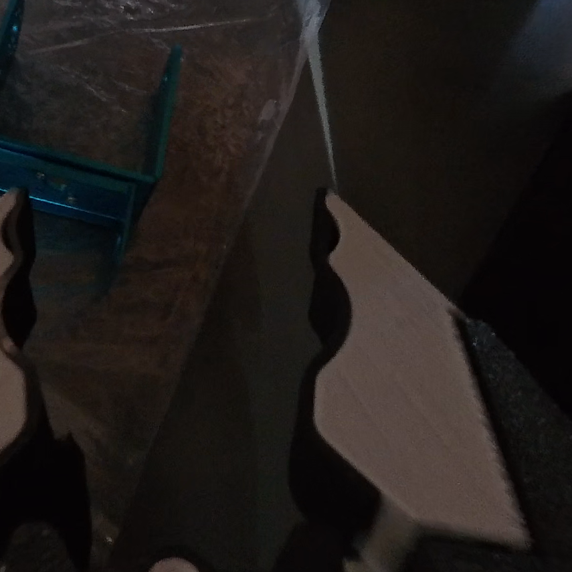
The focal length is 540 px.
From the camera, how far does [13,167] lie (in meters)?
0.135

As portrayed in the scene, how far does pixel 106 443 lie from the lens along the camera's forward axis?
14.2 centimetres

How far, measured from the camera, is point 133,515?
14.0 cm

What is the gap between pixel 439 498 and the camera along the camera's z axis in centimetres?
7.1

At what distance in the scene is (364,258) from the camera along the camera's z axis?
0.110m

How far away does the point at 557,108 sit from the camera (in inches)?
12.05

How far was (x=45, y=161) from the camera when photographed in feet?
0.447

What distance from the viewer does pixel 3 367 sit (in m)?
0.075

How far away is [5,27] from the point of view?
0.145 m
